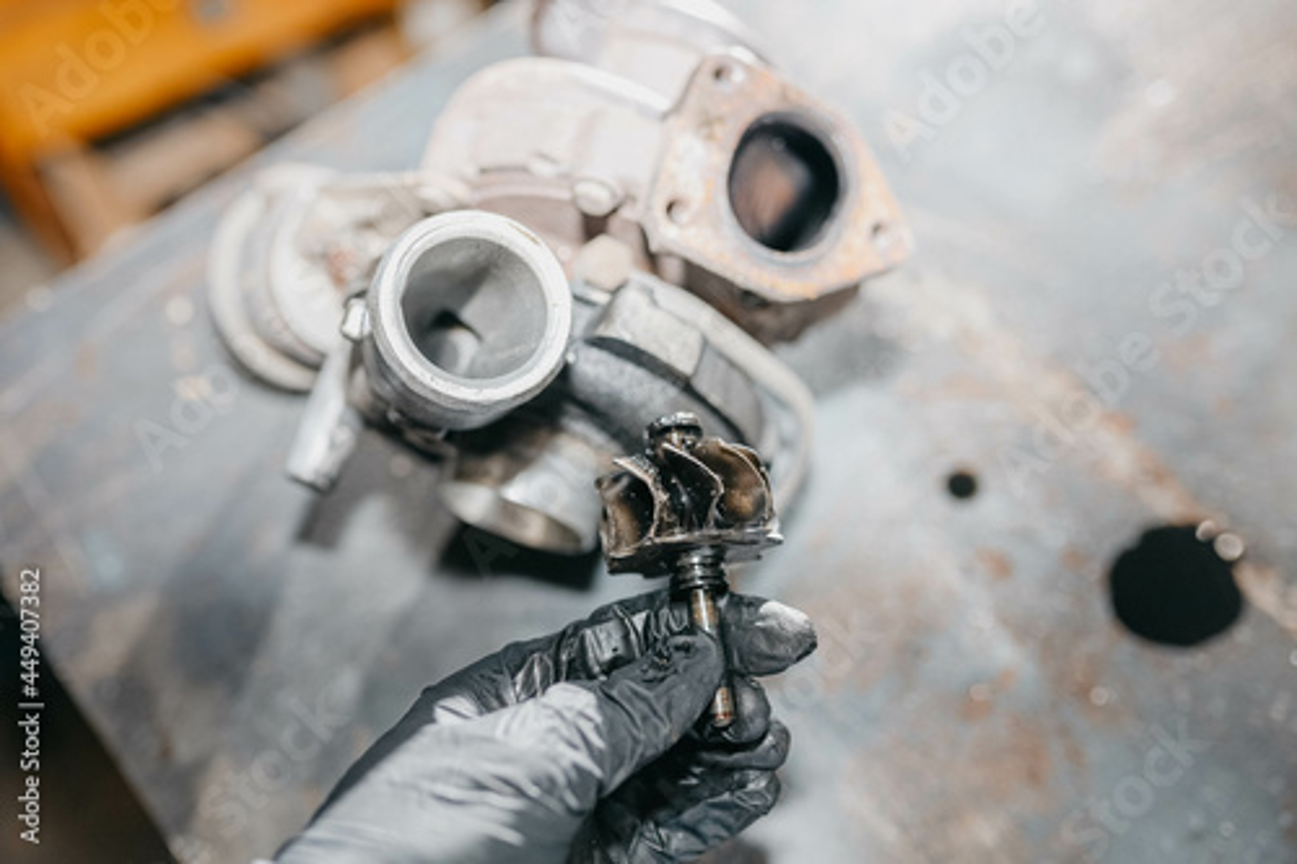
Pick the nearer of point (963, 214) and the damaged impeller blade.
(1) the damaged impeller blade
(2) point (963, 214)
1
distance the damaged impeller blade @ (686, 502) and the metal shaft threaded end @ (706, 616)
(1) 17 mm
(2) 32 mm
2
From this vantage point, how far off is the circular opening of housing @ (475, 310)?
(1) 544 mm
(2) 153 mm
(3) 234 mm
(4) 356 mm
4
